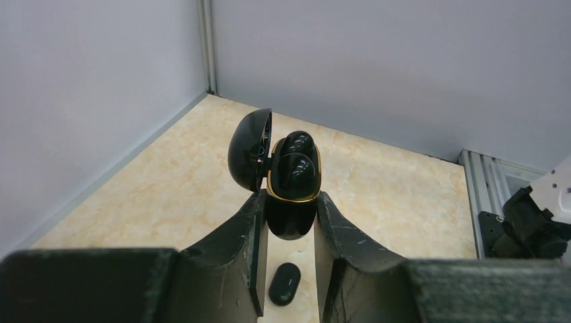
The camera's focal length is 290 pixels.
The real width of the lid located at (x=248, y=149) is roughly 16 millimeters.
